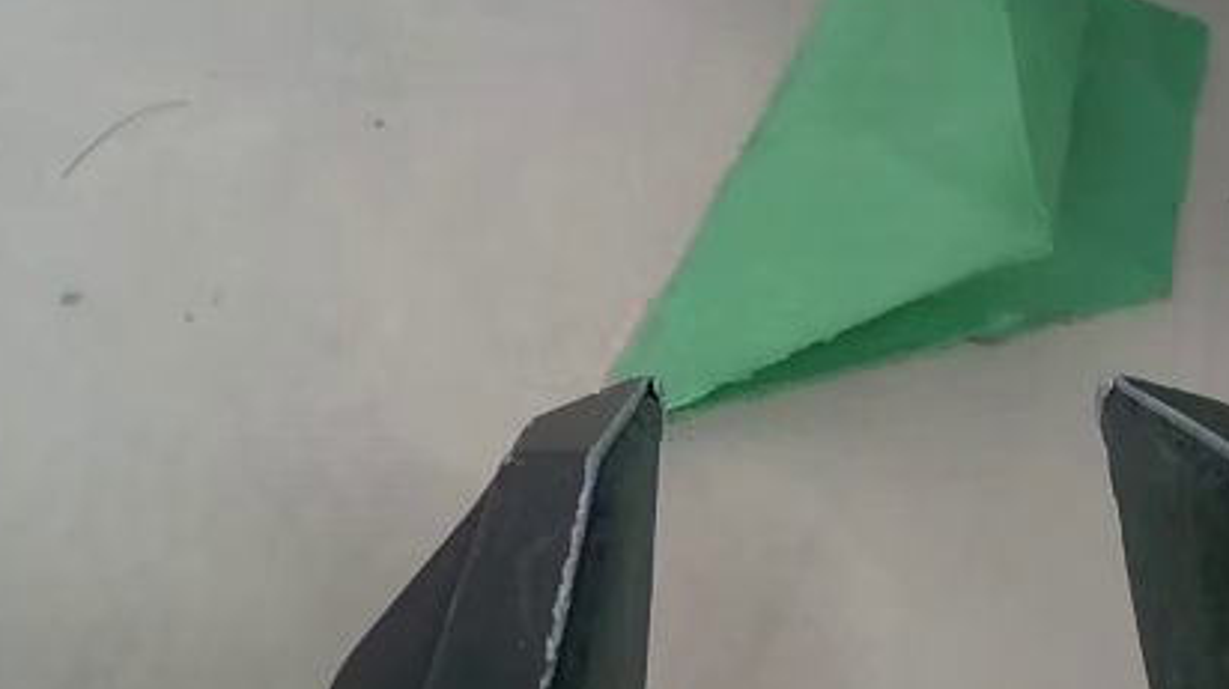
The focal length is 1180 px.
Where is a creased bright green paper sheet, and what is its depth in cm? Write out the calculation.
Pixel: (959, 168)
Edges: (790, 63), (1170, 276)
Apparent size = √((1170 − 790)² + (276 − 63)²) = 436 px
True size ≈ 7.2 cm
Distance = focal length × true size / apparent size = 1180 × 7.2 / 436 = 19.5 cm
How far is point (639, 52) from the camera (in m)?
0.19
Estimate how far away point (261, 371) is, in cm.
13.9
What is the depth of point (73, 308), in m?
0.14
